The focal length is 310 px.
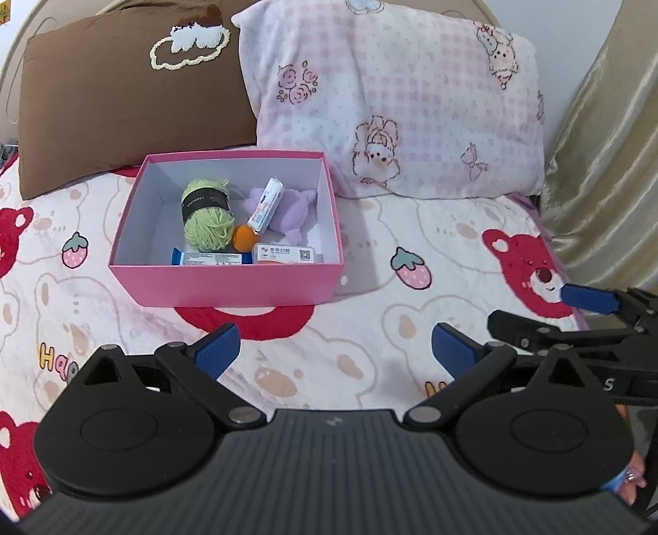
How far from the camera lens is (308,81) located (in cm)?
44.8

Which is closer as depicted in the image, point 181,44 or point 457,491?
point 457,491

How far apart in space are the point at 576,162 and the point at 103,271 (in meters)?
1.246

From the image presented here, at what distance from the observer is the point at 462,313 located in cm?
46.0

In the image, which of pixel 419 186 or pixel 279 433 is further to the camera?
pixel 419 186

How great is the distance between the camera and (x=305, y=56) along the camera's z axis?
423 mm

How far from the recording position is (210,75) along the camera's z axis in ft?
1.447

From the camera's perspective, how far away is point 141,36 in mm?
375

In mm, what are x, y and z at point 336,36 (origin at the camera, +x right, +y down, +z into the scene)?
(6, -362, 412)

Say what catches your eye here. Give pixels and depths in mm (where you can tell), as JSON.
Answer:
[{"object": "brown pillow", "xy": [123, 95], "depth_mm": 411}, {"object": "white tube", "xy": [267, 204], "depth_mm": 437}, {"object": "gold curtain", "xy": [609, 165]}, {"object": "blue packet", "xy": [212, 258]}, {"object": "small orange ball", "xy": [244, 238], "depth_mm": 437}, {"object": "green yarn ball", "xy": [206, 216], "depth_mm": 404}]

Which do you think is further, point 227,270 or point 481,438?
point 227,270

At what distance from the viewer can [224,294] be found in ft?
1.230

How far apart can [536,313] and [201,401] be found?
58.4 cm

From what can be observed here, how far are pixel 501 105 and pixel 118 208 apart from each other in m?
0.778

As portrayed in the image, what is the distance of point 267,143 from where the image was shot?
494 mm

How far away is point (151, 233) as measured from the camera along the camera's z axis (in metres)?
0.440

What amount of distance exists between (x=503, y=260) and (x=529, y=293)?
0.085 m

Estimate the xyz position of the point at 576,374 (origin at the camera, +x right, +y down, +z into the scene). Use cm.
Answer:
(8.1, 3.9, 7.3)
